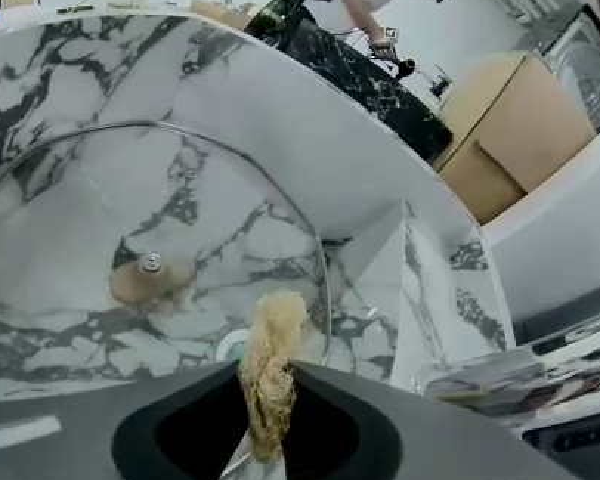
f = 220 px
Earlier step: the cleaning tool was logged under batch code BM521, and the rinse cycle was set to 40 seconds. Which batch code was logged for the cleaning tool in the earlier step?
BM521
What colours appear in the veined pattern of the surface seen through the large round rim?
White and dark grey
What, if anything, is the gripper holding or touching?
The gripper is holding a rough, fibrous, yellowish-tan piece that resembles a sponge or loofah.
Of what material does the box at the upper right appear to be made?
The box appears to be made of cardboard.
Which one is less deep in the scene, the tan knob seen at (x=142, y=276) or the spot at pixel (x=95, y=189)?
The tan knob seen at (x=142, y=276) is nearer.
